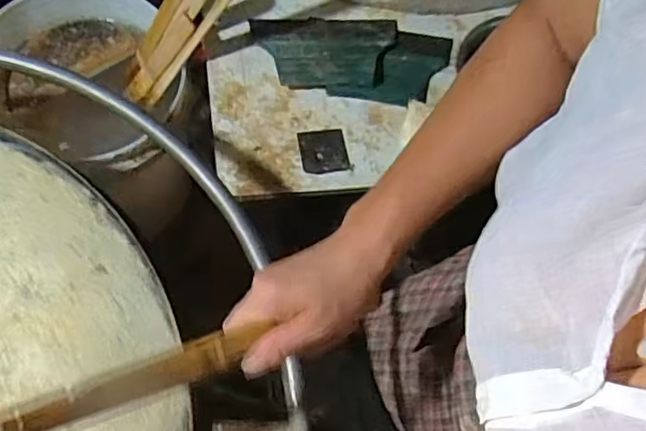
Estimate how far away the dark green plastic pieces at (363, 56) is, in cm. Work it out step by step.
Edge pixels: (250, 36), (449, 66)
Physical span ≈ 26.7 cm
Span in the image = √((449 - 250)² + (66 - 36)²) = 201 px
Focal length ≈ 610 px
Depth = focal length × physical span / span in the image = 610 × 26.7 / 201 = 81.0 cm
